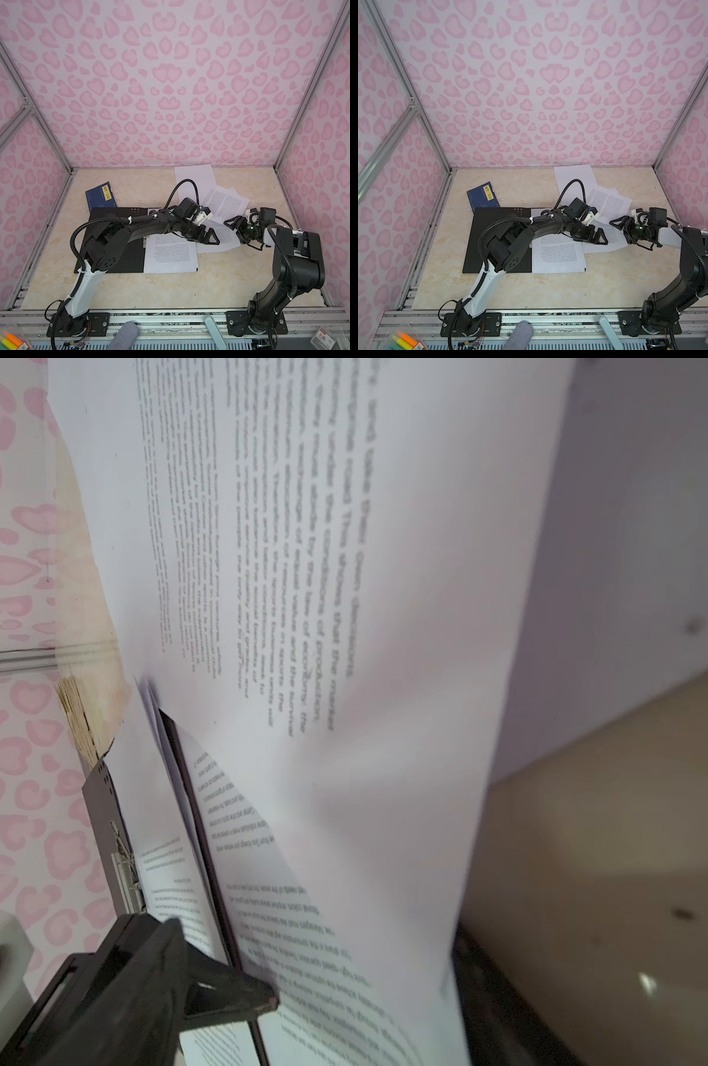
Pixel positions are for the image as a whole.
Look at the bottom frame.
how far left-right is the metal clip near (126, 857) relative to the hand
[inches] 7.2 in left
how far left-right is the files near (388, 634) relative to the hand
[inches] 0.8 in right
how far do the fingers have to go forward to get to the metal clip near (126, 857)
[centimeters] about 23.9 cm
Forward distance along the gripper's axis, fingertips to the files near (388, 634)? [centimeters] about 2.7 cm
